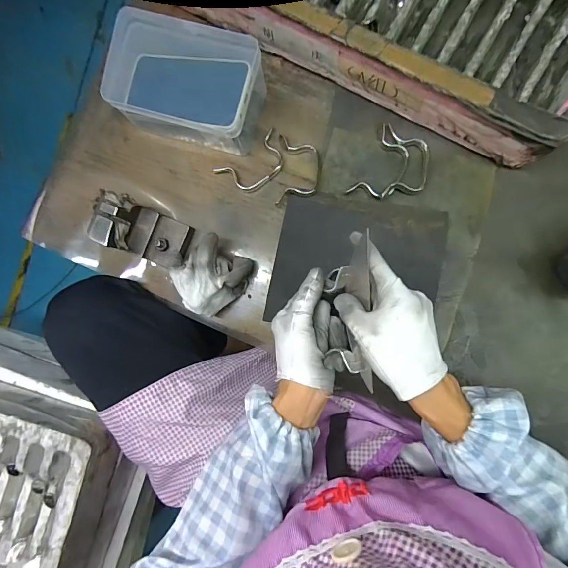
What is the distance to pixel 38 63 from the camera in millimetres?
1682

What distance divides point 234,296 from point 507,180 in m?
0.375

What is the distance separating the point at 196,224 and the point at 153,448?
0.934 feet

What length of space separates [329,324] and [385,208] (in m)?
0.174

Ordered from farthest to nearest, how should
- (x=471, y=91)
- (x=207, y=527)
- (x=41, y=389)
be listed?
(x=41, y=389), (x=471, y=91), (x=207, y=527)

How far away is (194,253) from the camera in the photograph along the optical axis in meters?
0.416

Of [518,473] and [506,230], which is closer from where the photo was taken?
[518,473]

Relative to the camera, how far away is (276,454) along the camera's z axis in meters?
0.311

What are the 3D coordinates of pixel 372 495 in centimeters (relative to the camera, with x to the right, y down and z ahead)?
(6.9, 16.6, 27.0)

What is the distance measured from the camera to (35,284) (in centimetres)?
137.8

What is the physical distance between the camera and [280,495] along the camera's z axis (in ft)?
1.052

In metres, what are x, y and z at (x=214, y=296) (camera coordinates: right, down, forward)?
(-0.083, 0.015, 0.417)

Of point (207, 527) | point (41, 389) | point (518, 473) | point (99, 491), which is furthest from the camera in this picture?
point (41, 389)

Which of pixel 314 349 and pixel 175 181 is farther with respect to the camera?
pixel 175 181

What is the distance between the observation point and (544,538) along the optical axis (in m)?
0.274

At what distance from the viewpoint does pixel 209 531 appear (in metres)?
0.317

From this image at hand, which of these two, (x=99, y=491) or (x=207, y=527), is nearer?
(x=207, y=527)

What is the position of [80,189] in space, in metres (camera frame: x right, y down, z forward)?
(-0.281, -0.130, 0.488)

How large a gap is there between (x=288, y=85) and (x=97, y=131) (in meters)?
0.284

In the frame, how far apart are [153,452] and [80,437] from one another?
0.100 m

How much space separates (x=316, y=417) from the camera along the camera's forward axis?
342mm

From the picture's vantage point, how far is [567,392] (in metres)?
0.412

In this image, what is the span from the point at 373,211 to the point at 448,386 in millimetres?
232
